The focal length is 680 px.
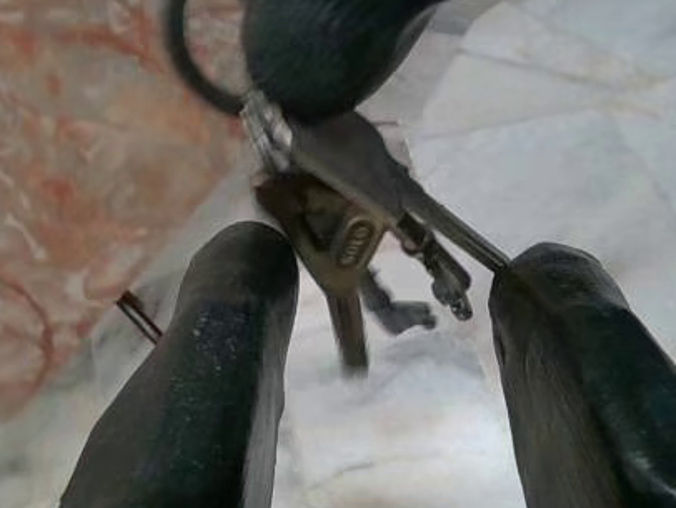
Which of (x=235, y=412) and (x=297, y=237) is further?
(x=297, y=237)

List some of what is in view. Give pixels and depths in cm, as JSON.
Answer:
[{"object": "metal keys", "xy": [353, 207], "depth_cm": 9.3}]

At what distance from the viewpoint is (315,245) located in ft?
0.323

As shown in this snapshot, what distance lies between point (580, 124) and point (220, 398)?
1070 millimetres

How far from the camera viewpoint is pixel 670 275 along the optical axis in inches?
32.75

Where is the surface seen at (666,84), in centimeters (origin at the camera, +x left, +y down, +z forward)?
(-49.8, -25.7, 100.3)

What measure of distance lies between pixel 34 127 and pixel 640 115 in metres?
0.828

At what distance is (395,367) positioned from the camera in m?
0.927

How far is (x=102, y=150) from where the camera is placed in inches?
31.66

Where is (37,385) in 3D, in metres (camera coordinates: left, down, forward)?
(0.371, 0.162, 0.843)

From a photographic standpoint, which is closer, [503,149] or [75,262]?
[75,262]

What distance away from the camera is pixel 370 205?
9.2cm

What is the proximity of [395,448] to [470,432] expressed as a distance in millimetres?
98

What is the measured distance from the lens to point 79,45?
746mm

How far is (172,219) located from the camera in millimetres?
902

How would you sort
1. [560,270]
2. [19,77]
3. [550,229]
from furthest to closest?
[550,229] > [19,77] > [560,270]

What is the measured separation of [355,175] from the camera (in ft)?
0.287
